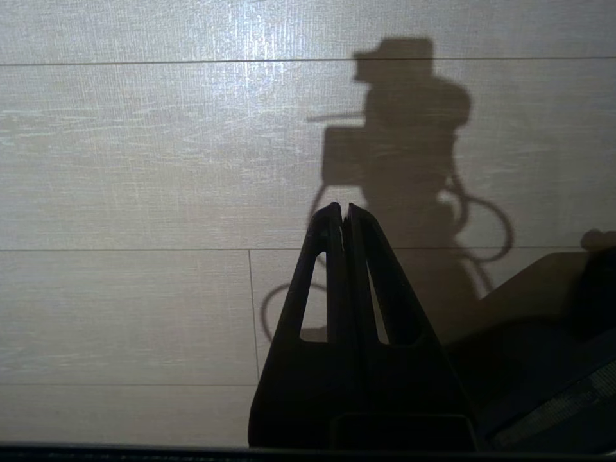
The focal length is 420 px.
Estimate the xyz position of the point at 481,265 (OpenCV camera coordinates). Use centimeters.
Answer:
(19.6, 3.9, 47.1)

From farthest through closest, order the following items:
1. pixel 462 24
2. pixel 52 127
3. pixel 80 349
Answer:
pixel 80 349 → pixel 52 127 → pixel 462 24

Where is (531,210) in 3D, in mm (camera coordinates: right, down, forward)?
(240, -22, 447)

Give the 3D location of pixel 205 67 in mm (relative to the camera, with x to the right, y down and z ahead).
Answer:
(-98, -155, 395)

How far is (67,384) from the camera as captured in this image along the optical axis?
1.800ft

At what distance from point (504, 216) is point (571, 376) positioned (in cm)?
19.1

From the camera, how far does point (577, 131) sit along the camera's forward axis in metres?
0.415

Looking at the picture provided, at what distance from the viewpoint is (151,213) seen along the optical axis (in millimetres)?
452

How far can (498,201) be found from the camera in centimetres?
44.4

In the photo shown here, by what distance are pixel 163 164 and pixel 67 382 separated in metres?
0.341

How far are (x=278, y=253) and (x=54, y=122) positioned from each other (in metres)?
0.264

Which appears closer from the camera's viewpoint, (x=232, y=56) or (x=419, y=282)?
(x=232, y=56)

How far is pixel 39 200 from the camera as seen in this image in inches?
17.67

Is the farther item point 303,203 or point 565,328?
point 565,328

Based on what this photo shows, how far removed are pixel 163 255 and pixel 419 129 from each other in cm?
30.8

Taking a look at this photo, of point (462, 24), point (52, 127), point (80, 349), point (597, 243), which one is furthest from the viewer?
point (80, 349)

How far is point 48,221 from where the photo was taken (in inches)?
18.05

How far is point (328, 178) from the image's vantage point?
435 mm

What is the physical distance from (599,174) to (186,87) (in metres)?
0.429

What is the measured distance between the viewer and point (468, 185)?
0.437 metres

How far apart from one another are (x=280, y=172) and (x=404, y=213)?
5.52 inches

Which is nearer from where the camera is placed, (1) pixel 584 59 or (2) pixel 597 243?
(1) pixel 584 59

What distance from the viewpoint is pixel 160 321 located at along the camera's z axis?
505mm
